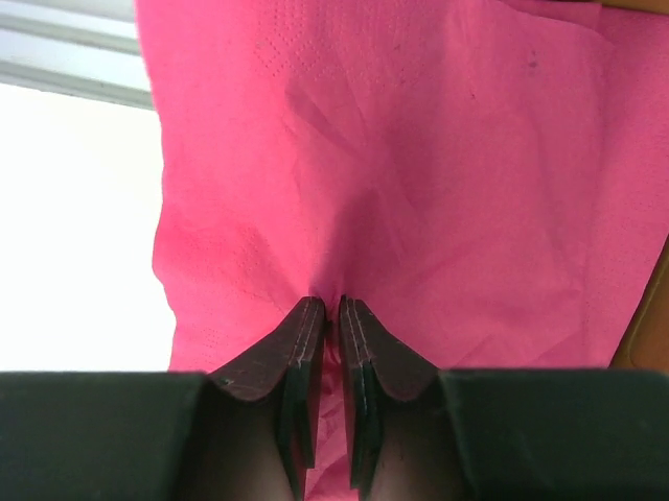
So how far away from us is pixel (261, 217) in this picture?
Estimated at 6.7 in.
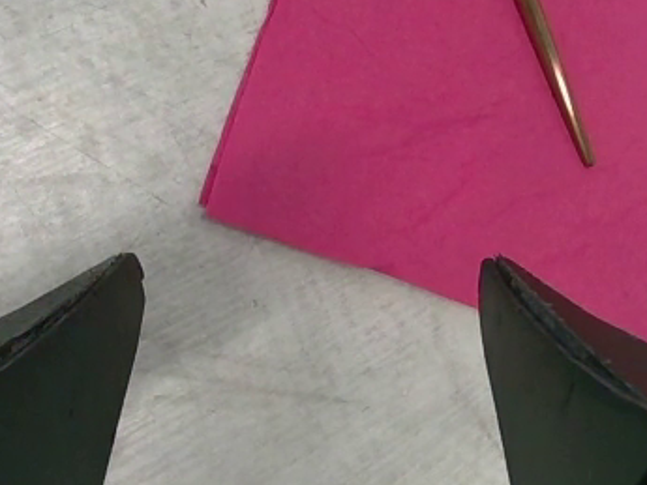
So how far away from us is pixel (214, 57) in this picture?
Estimated at 9.3 in.
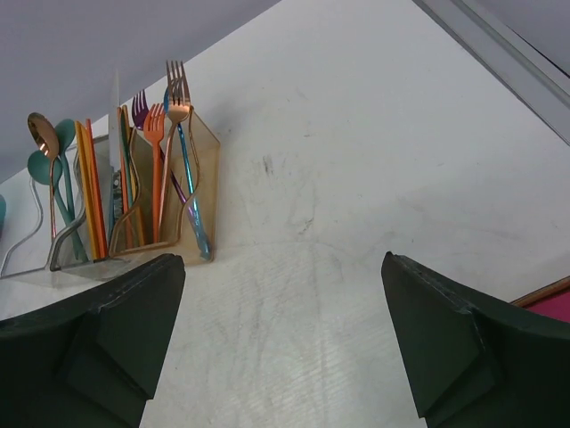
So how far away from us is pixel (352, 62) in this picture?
Estimated at 15.7 in.
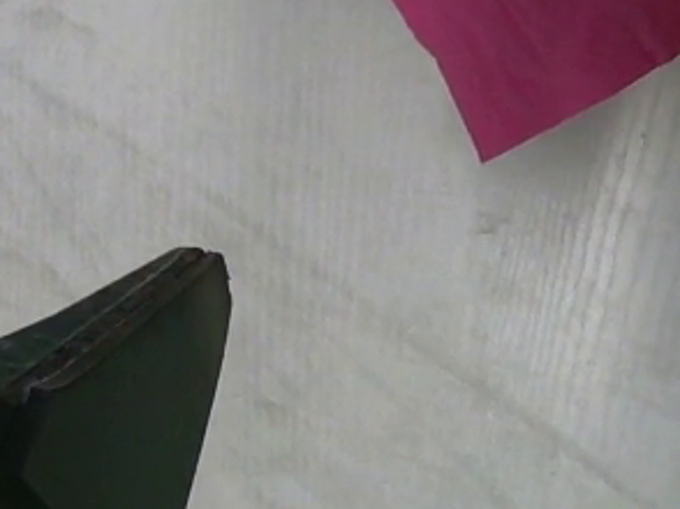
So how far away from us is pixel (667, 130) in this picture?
Estimated at 7.5 in.
